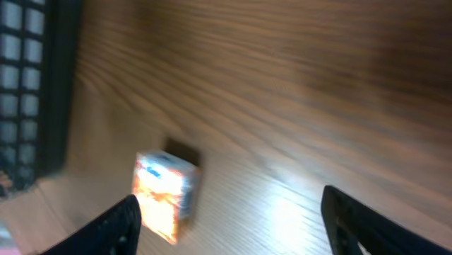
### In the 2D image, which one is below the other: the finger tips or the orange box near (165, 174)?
The finger tips.

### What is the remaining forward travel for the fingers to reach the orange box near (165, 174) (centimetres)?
9 centimetres.

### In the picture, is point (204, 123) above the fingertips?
Yes.

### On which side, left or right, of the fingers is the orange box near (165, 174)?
Left.

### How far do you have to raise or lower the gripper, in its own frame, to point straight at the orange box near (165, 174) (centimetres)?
5 centimetres down.

